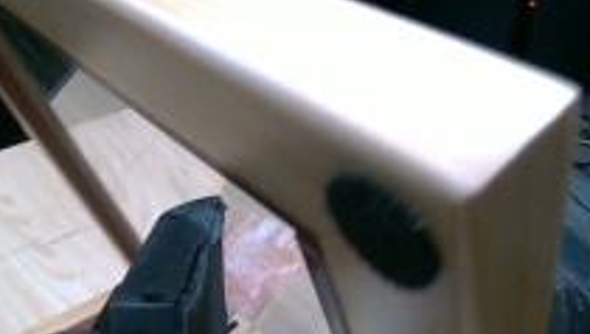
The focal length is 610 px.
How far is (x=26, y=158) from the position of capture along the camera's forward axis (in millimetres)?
566

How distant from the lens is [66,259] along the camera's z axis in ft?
1.480

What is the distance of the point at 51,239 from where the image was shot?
1.539 ft

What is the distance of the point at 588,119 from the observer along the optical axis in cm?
199.6

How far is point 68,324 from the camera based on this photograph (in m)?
0.304

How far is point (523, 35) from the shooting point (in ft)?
5.248

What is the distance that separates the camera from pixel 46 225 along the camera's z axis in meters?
0.484
